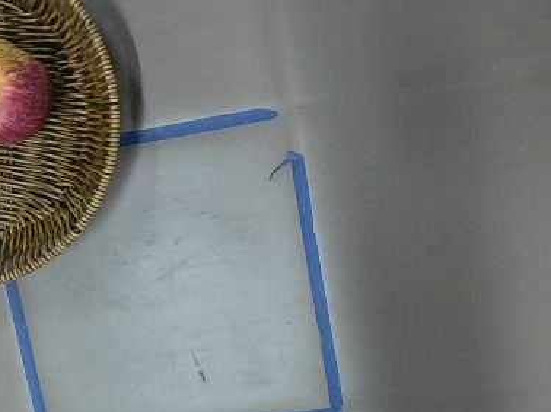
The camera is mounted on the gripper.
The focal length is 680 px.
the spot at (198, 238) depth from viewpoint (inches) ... 20.3
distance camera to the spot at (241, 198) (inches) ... 20.1
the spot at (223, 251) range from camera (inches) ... 20.3
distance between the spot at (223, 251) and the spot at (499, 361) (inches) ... 8.9
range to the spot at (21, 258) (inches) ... 19.4
